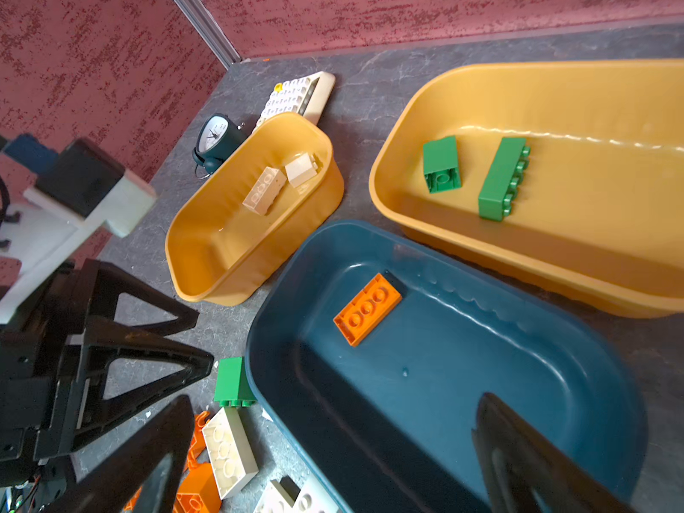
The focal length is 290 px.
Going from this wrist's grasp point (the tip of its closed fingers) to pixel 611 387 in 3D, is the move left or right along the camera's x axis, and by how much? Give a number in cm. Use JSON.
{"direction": "right", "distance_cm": 15.3}

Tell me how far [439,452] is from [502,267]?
13.9 centimetres

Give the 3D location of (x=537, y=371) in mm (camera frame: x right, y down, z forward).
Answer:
(141, 77, 217)

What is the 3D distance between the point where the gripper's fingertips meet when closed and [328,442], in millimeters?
156

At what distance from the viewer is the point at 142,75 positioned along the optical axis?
603mm

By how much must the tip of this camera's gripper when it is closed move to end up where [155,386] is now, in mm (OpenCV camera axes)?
(-114, 27, 81)

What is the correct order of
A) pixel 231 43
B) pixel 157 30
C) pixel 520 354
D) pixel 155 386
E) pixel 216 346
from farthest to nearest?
pixel 231 43 → pixel 157 30 → pixel 216 346 → pixel 520 354 → pixel 155 386

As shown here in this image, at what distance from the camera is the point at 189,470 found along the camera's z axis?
299 millimetres

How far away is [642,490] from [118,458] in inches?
10.52

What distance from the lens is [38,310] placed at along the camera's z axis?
0.144m

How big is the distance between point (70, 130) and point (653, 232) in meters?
0.859

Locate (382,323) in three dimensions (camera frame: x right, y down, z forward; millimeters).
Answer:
(38, 60, 278)

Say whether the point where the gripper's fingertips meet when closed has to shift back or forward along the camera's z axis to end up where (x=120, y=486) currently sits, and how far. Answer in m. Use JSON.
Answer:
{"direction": "back", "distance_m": 0.035}

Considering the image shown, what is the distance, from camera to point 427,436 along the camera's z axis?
0.228m

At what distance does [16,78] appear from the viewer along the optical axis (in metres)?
0.464

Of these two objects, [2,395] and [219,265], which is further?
[219,265]

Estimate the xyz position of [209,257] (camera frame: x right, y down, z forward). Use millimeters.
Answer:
(-196, 1, 416)

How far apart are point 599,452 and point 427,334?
119 millimetres

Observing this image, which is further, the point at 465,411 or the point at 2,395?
the point at 465,411

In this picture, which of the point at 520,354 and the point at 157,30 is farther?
the point at 157,30

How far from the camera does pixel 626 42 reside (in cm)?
29.0

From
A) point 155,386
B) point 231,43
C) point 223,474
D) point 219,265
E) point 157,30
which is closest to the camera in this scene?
point 155,386

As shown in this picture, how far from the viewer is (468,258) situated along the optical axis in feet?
0.814

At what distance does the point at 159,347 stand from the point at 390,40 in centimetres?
52.9

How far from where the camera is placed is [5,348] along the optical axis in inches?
4.77

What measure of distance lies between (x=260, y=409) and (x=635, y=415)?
0.284m

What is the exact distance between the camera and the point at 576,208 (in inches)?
9.78
